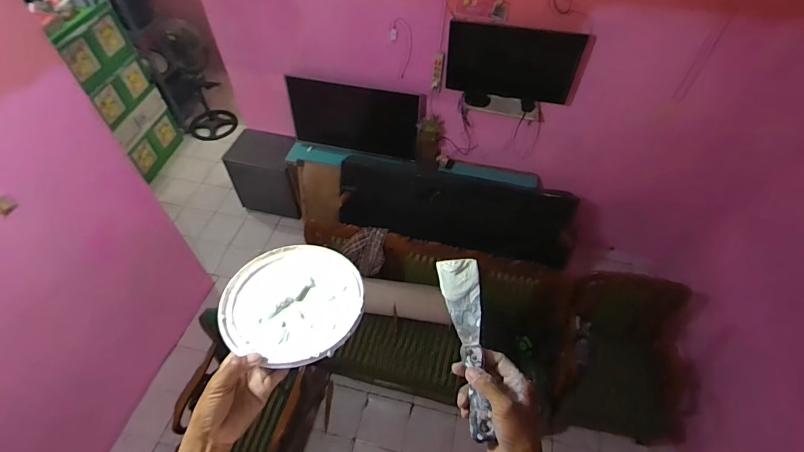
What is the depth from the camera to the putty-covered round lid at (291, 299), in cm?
55.0
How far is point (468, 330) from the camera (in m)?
0.483
